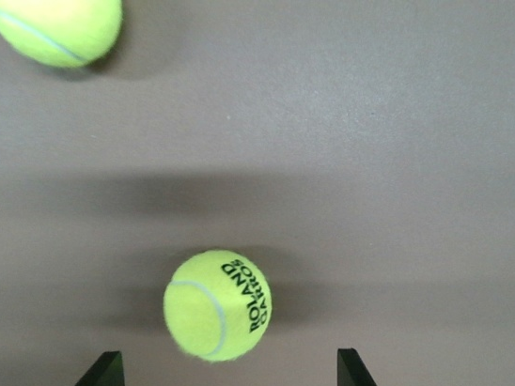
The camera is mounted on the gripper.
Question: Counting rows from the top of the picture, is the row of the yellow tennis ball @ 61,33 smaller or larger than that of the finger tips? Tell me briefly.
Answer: The row number is smaller for the yellow tennis ball @ 61,33.

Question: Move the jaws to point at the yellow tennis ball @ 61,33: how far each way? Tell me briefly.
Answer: Move 87 mm to the left and 155 mm up.

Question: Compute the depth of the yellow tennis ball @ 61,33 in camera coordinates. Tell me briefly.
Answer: Around 183 mm.

